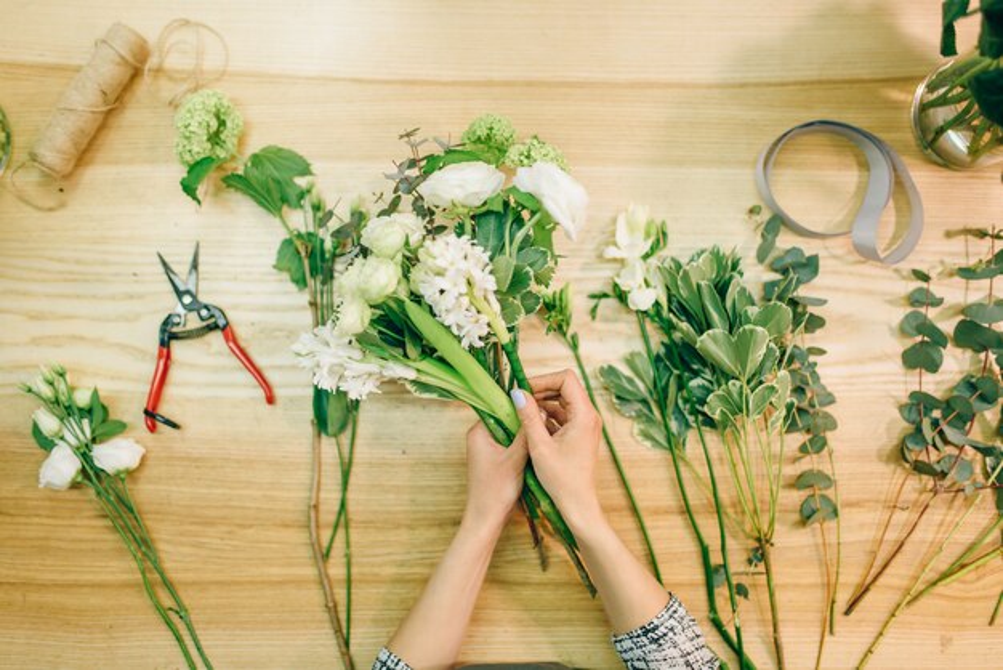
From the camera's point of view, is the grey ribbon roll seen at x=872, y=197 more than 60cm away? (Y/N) Y
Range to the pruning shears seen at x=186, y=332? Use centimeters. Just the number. 90.9
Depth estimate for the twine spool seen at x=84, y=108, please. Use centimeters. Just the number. 90.9
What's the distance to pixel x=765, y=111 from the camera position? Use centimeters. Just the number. 93.4
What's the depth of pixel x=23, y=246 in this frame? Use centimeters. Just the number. 93.6
